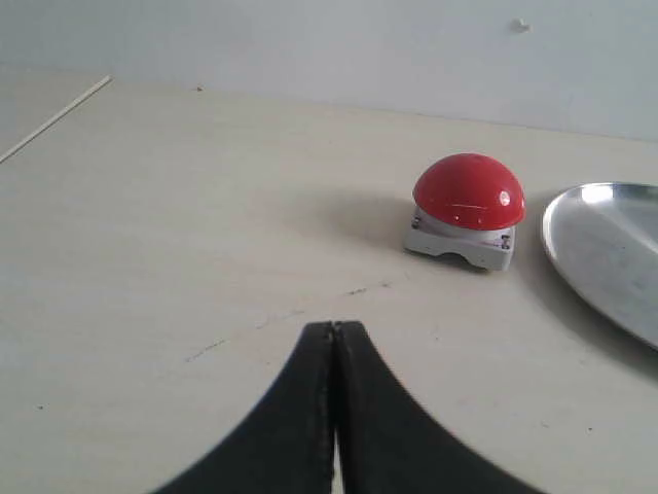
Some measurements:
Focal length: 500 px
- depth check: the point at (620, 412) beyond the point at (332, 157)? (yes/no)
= No.
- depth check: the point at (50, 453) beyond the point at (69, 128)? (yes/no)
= No.
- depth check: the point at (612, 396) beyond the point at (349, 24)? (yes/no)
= No.
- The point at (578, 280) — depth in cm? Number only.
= 39.5
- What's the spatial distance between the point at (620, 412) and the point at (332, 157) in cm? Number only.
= 34.8
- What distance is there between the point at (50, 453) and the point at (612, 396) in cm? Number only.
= 32.4
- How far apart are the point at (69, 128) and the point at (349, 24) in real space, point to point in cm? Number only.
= 33.5
